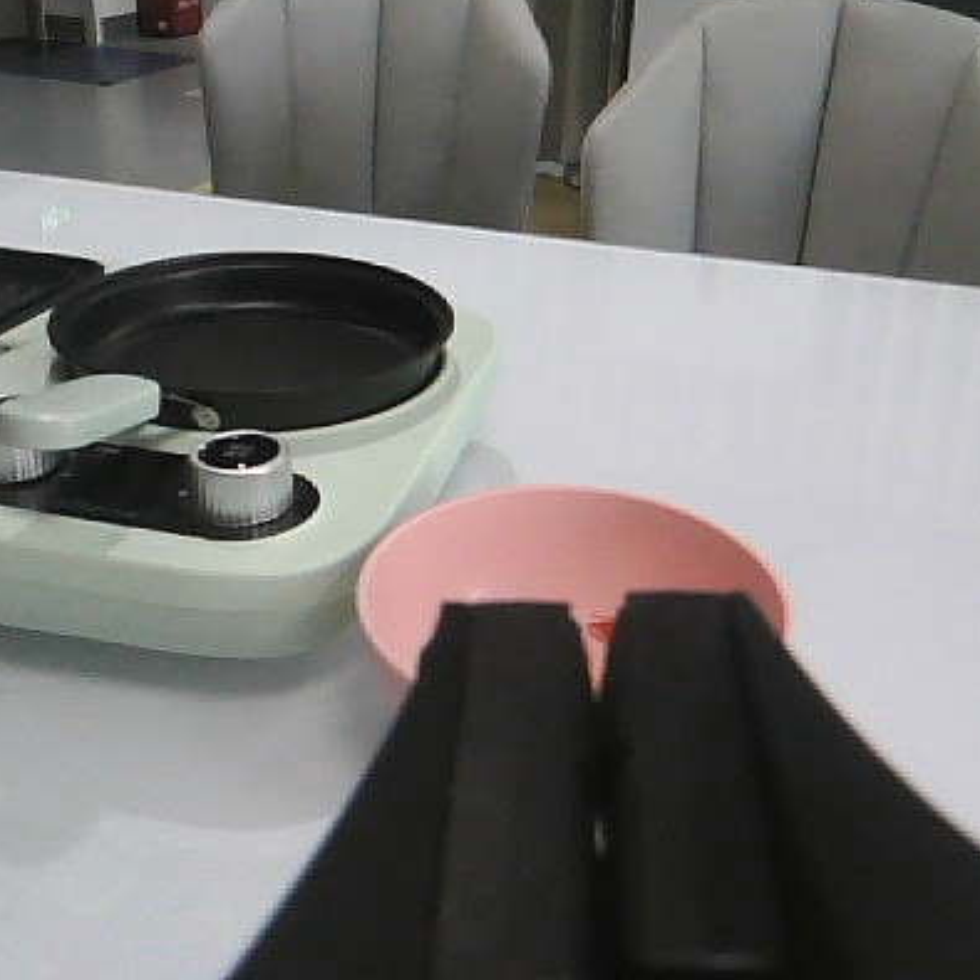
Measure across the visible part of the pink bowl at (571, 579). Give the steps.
Physical span ~ 13.0 cm
Edges: (358, 583), (782, 583)
Span in pixels = 782 - 358 = 424 px
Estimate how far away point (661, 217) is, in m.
1.304
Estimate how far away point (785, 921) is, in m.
0.077
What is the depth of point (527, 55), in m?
1.686
